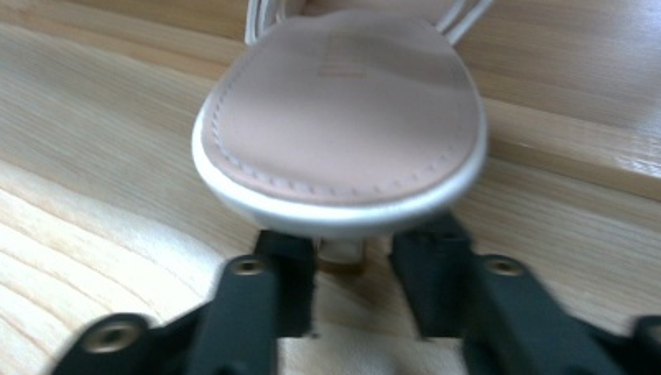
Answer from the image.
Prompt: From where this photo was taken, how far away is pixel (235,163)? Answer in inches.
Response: Approximately 3.1 inches.

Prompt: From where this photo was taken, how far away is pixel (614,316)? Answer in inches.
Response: Approximately 4.0 inches.

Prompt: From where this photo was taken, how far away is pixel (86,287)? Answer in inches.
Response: Approximately 4.5 inches.

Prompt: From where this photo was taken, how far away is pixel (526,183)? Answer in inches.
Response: Approximately 5.0 inches.

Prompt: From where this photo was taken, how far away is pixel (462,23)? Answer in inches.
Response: Approximately 6.7 inches.

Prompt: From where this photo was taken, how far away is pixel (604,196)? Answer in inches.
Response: Approximately 4.8 inches.

